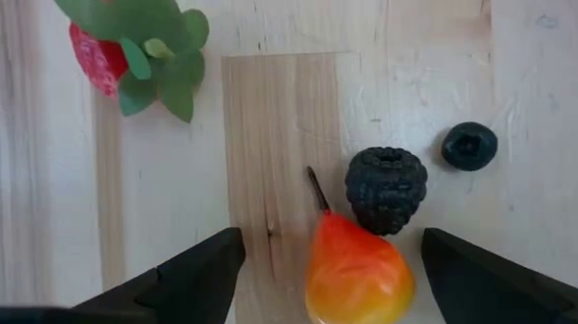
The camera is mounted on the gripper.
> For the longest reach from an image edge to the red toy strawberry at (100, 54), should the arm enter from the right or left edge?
right
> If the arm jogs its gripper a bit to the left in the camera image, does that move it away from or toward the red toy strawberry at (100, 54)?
toward
